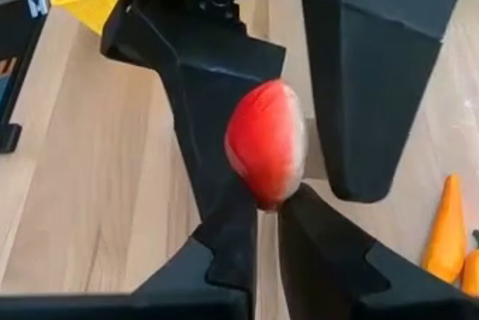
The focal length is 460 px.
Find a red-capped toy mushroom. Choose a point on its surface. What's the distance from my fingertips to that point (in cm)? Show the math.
Where the fingertips would meet: at (274, 198), depth ≈ 10.9 cm
Red-capped toy mushroom: at (265, 143), depth ≈ 9.1 cm
Ahead = object depth - fingertip depth = 9.1 - 10.9 = -1.8 cm
Right of the fingertips ≈ -0.3 cm
Down from the fingertips ≈ -1.4 cm
Distance = √(ahead² + right² + down²) = √((-1.8)² + (-0.3)² + (-1.4)²) = 2.3 cm
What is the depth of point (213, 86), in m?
0.146
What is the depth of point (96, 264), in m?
0.286
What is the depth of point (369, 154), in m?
0.091
